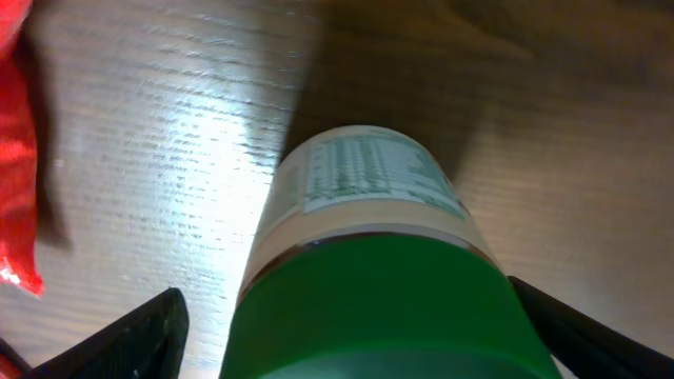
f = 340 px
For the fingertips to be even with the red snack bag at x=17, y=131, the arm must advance 3.0 centimetres.
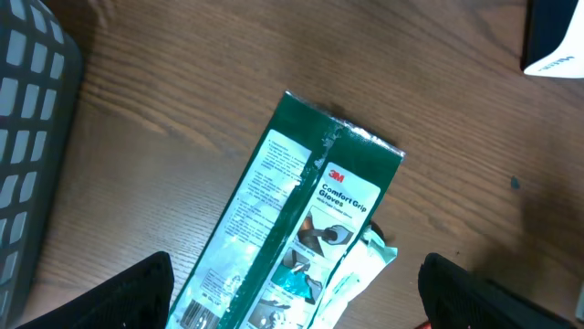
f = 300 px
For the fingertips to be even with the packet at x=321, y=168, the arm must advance 19.6 centimetres.
